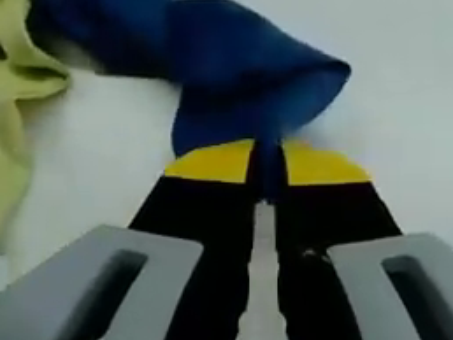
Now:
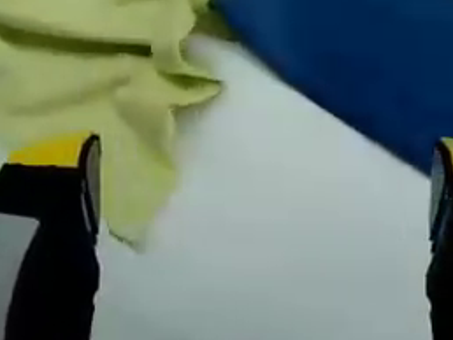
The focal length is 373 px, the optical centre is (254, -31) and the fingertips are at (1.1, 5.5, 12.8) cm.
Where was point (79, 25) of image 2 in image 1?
out of view
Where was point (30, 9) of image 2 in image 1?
out of view
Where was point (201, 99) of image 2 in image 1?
[48, 92]
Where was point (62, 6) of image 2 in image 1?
out of view
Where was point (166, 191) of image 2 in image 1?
[21, 190]
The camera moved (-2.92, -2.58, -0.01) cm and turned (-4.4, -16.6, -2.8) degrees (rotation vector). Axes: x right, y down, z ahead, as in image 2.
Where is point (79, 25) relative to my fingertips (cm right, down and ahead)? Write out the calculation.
Match in image 1: out of view, so can't triangulate
Depth ≈ 26.2 cm
Right of the camera ≈ -13.4 cm
Down from the camera ≈ 4.3 cm
Offset = (right, down, depth) − fingertips = (-13.4, 4.3, 26.2) − (1.1, 5.5, 12.8) = (-14.5, -1.2, 13.4) cm
Would the fingertips close on that exact spot? no
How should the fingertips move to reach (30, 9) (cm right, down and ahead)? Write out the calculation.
Match in image 1: out of view, so can't triangulate
Depth ≈ 28.8 cm
Right of the camera ≈ -19.9 cm
Down from the camera ≈ 3.6 cm
Offset = (right, down, depth) − fingertips = (-19.9, 3.6, 28.8) − (1.1, 5.5, 12.8) = (-21.0, -1.9, 16.0) cm
Would the fingertips close on that exact spot? no
